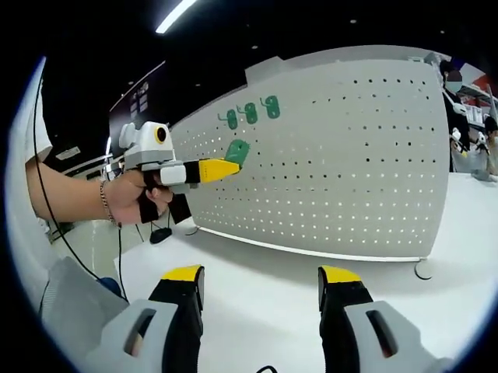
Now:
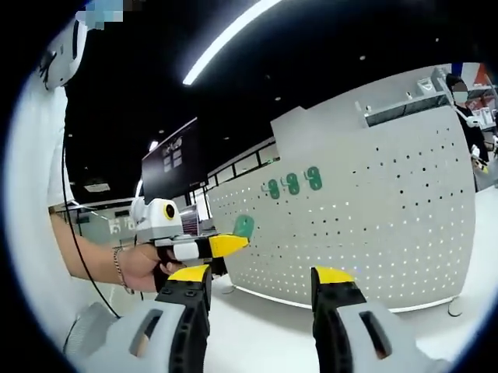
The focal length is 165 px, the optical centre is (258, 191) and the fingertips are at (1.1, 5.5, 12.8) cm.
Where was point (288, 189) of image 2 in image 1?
[246, 119]
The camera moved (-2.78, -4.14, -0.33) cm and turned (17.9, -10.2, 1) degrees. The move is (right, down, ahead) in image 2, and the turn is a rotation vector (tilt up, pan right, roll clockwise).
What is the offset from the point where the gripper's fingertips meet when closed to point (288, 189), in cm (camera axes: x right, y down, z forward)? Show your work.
Same point in image 1: (246, 119)
Lens distortion: too large to triangulate
Depth ~ 34.5 cm
Right of the camera = (x - centre x) * depth / focal length = (288 - 258) * 34.5 / 165 = 6.3 cm
Down from the camera = (y - centre y) * depth / focal length = (189 - 191) * 34.5 / 165 = -0.4 cm
From the fingertips = (right, down, depth) - fingertips = (6.3, -0.4, 34.5) - (1.1, 5.5, 12.8) = (5.2, -5.9, 21.7) cm
Is that point where the fingertips would close? no
